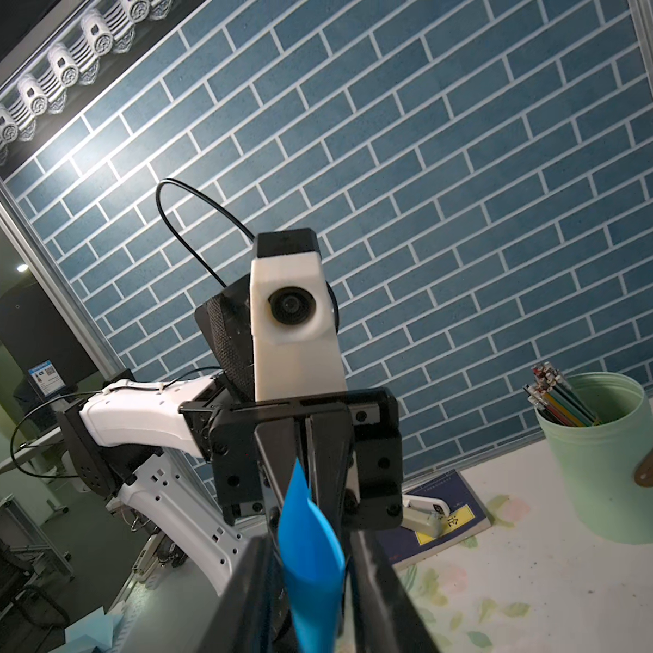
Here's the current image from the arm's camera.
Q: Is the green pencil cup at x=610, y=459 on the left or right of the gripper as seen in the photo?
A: right
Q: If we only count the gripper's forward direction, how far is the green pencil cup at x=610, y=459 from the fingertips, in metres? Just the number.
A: 0.238
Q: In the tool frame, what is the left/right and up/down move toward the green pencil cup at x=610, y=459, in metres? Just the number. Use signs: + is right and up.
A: 0.327, -0.194
